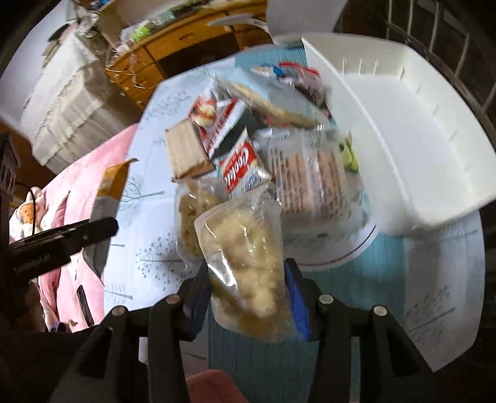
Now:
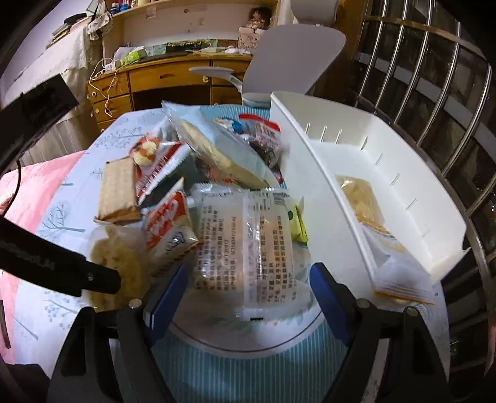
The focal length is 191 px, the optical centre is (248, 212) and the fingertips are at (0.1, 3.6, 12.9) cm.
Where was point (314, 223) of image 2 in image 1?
[361, 153]
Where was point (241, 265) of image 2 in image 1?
[307, 192]
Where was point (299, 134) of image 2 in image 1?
[338, 79]
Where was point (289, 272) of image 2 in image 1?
[344, 195]
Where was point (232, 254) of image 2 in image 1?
[300, 184]
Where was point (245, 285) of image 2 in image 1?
[311, 207]
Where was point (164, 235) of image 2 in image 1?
[242, 177]
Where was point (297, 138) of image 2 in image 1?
[336, 82]
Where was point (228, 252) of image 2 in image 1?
[296, 182]
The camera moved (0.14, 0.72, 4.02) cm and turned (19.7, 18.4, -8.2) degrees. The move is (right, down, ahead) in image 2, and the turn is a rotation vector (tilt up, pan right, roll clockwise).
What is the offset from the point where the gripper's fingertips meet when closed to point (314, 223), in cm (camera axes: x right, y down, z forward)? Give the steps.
In image 1: (361, 153)
Lens distortion: too large to triangulate
Depth by eye ≈ 17.7 cm
Right of the camera ≈ 6.3 cm
Down from the camera ≈ 1.0 cm
Offset = (right, down, depth) − fingertips = (6.3, 1.0, 17.7) − (0.1, 3.6, 12.9) = (6.2, -2.6, 4.8) cm
Between the fingers? no
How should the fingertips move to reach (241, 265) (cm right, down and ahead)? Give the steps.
In image 1: (307, 192)
Lens distortion: small
Without the rotation = (307, 192) rotated by (-19.7, -18.4, 8.2) degrees = (242, 263)
Disparity in y = 263 − 265 = -2 px, too small to triangulate
Depth by eye ≈ 13.2 cm
Right of the camera = (x − centre x) × depth ÷ focal length = (241 − 248) × 13.2 ÷ 191 = -0.5 cm
Down from the camera = (y − centre y) × depth ÷ focal length = (265 − 212) × 13.2 ÷ 191 = 3.7 cm
Offset = (right, down, depth) − fingertips = (-0.5, 3.7, 13.2) − (0.1, 3.6, 12.9) = (-0.6, 0.1, 0.3) cm
Between the fingers? yes
